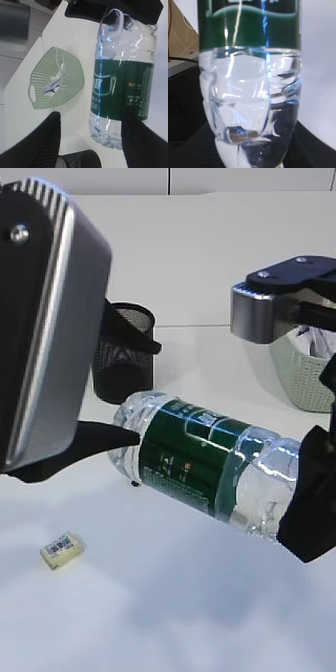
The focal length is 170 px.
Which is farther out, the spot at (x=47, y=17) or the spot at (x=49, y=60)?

That would be the spot at (x=47, y=17).

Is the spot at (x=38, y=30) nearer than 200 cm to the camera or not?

Yes.

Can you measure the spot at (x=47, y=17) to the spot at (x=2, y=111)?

Best guess: 113.0 cm.

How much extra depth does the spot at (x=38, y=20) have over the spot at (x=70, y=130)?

The gap is 114.6 cm.

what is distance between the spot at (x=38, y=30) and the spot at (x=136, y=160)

roughly 172.5 cm

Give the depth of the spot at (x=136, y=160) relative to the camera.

The depth is 9.0 cm.

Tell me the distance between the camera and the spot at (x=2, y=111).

Its depth is about 114.7 cm.

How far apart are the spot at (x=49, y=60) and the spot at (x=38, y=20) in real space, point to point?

~130.2 cm

